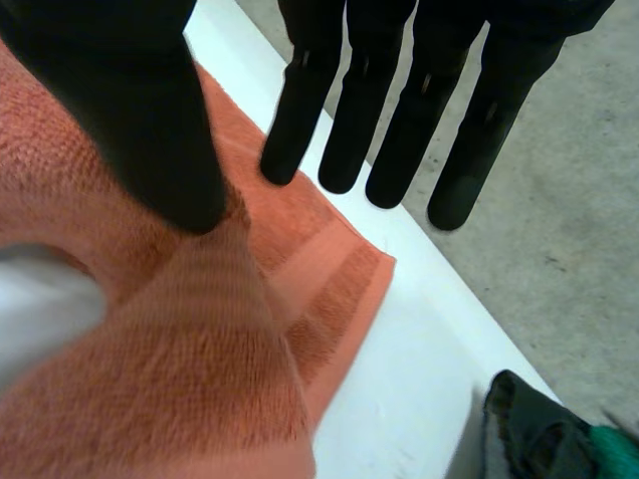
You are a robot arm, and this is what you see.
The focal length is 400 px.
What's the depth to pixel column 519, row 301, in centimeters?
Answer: 57.4 cm.
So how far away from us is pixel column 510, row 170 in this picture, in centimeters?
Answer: Estimated at 54.4 cm.
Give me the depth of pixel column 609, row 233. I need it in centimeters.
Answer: Approximately 50.1 cm.
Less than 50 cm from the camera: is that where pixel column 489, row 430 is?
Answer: Yes
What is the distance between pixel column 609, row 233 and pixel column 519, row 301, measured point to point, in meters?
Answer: They're about 0.145 m apart.
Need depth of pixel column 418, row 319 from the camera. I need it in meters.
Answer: Depth: 0.367 m.
